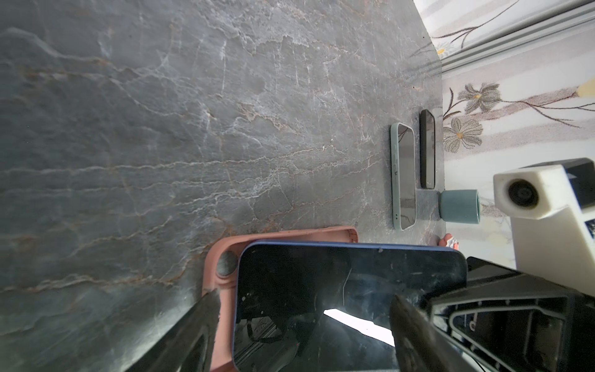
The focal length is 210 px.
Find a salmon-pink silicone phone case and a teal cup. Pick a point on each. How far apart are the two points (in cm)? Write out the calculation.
Salmon-pink silicone phone case: at (341, 234), depth: about 20.9 cm
Teal cup: at (459, 202), depth: about 48.4 cm
Difference across the image: about 32.3 cm
Depth difference = 48.4 - 20.9 = 27.5 cm
Straight-line distance = sqrt(difference across the image^2 + depth difference^2) = sqrt(32.3^2 + 27.5^2) = 42.4 cm
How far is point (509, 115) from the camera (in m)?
0.563
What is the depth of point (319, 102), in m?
0.191
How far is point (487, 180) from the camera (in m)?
0.587
